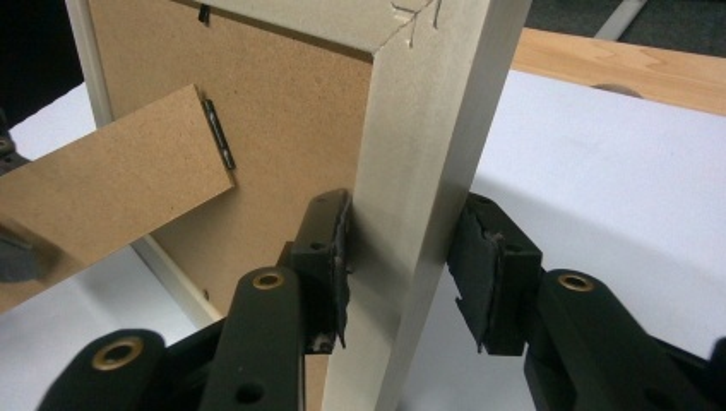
Input: Which of these two is further from the camera: the point at column 120, row 288, the point at column 374, row 252?
Output: point at column 120, row 288
Input: Which of these two is further from the camera: the point at column 576, row 45, the point at column 509, row 346?
Output: point at column 576, row 45
Input: Which of these two is further from the camera: the point at column 672, row 237, the point at column 440, row 166?
Output: point at column 672, row 237
Input: Estimate depth: the point at column 560, row 283. Give it in cm. Just the number.
Output: 6.9
Input: Tell me the distance between the point at column 374, row 252 and the point at column 120, row 288. Give it in cm. Just the number.
Output: 25.2
